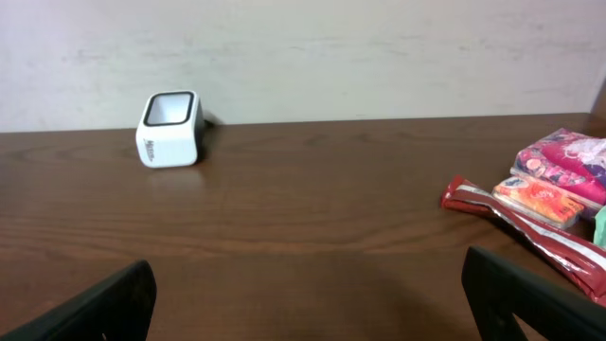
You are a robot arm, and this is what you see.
Q1. how far away is the white barcode scanner @ column 171, row 124 from the camera in this shot
Report lengths in centimetres. Format: JSON
A1. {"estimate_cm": 46.4}

Q2. Quick check: fingertips to the long red wrapper @ column 575, row 256, along the approach axis, how far (centimetres)? Format: JSON
A2. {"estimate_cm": 14.8}

Q3. Relative to my gripper, is the white barcode scanner @ column 171, row 124 on the left or the right? Format: JSON
A3. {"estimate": "left"}

Q4. Does the long red wrapper @ column 575, row 256 appear on the right-hand side relative to the gripper? Format: JSON
A4. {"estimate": true}

